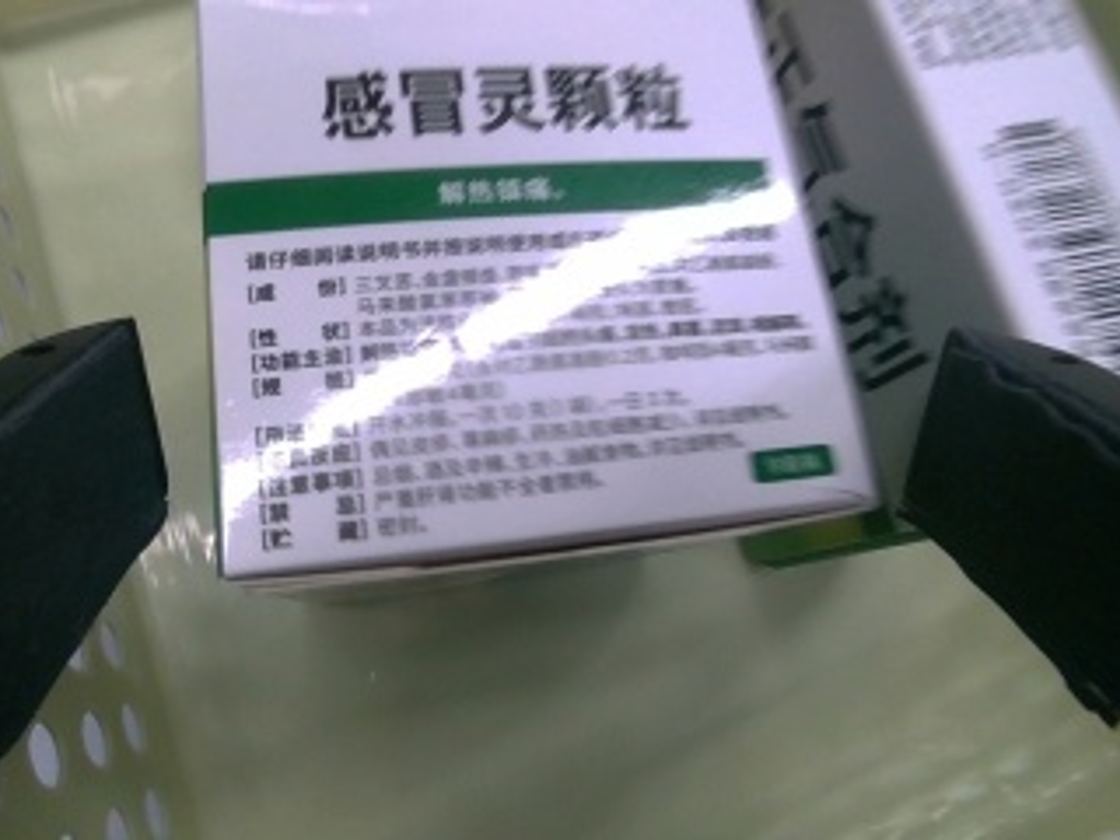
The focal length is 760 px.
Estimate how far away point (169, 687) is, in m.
0.154
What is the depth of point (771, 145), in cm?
10.1
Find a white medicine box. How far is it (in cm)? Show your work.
Position in the image: (530, 285)
Endpoints: (210, 295), (815, 269)
Size in the image = √((815 − 210)² + (295 − 269)²) = 606 px
Physical size ≈ 7.5 cm
Distance from the camera = focal length × physical size ÷ size in the image = 760 × 7.5 ÷ 606 = 9.4 cm
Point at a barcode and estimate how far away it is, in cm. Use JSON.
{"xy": [1041, 180], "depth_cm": 9.8}
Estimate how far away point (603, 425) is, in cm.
8.8
